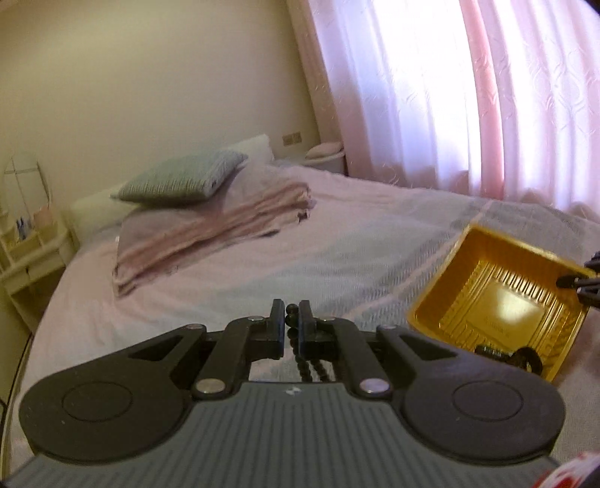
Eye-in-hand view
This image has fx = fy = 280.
hey which is further back, the point at column 251, row 224 or the point at column 353, row 115
Answer: The point at column 353, row 115
hey which is further back, the point at column 146, row 300 or the point at column 315, row 70
Answer: The point at column 315, row 70
hey which is further back, the point at column 359, row 155 or the point at column 71, row 305
Answer: The point at column 359, row 155
Estimate the distance from the camera to the point at column 433, row 227. (in cm)
Answer: Approximately 68.4 centimetres
